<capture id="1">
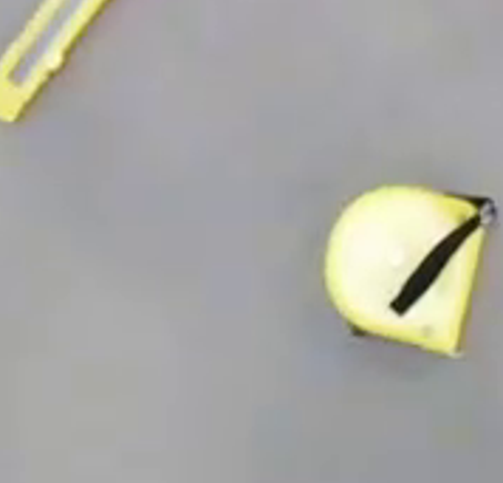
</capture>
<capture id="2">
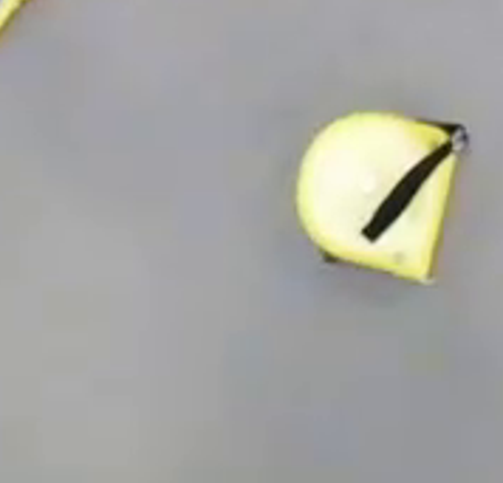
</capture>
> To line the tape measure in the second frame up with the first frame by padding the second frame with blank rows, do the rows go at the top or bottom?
top
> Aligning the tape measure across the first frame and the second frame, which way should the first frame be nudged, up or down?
up
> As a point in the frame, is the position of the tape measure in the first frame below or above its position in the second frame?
below
